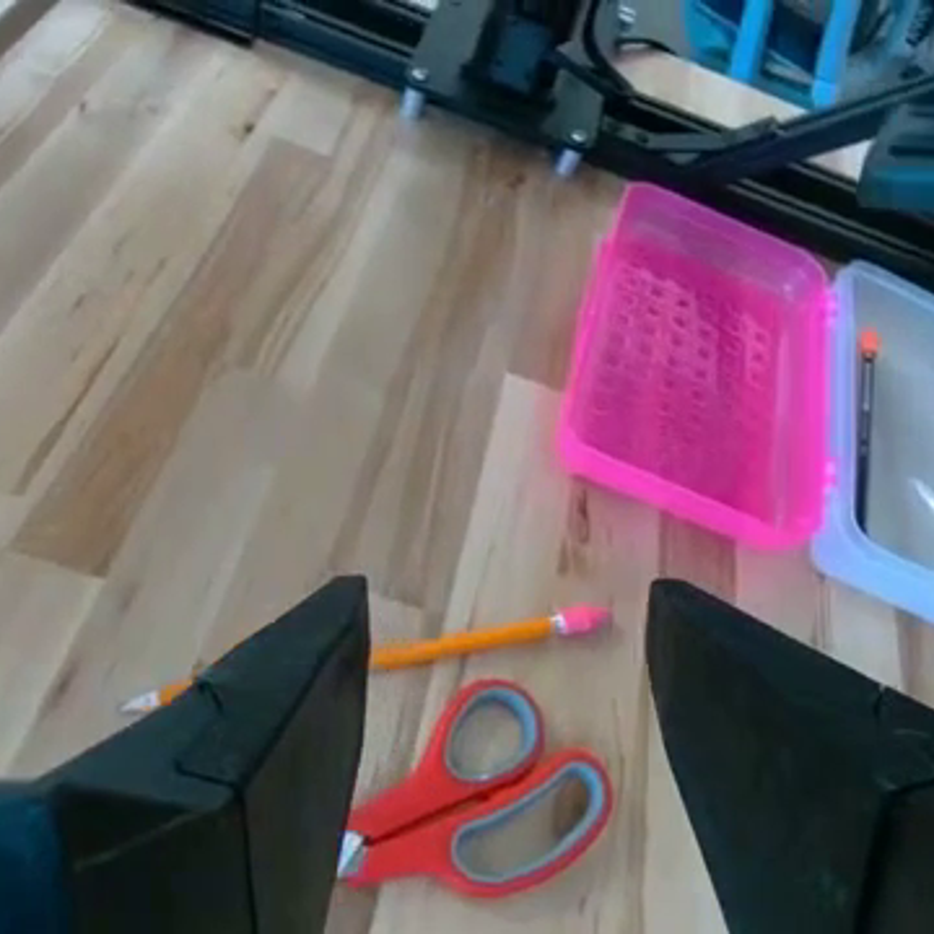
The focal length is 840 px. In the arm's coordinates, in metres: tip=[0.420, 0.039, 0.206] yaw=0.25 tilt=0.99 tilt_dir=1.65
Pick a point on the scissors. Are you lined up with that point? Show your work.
Scissors: at (481, 805)
Going straight down, the gripper lands at: (313, 900)
Offset right in the picture ≈ 0.058 m
Offset up in the picture ≈ 0.033 m
Picture right, in the arm's axes = (cos(yaw), sin(yaw)) = (cos(0.25), sin(0.25)) = (0.969, 0.247)
Picture up, in the arm's axes = (-sin(yaw), cos(yaw)) = (-0.247, 0.969)
Move = offset right × picture right + offset up × picture up = 0.058 × (0.969, 0.247) + 0.033 × (-0.247, 0.969) = (0.048, 0.046) m
Target = tip + move = (0.420, 0.039) + (0.048, 0.046) = (0.468, 0.085) m
Distance to move = √(0.048² + 0.046²) = 0.066 m
Lined up (within 0.02 m)? 0.066 ≥ 0.02, so no
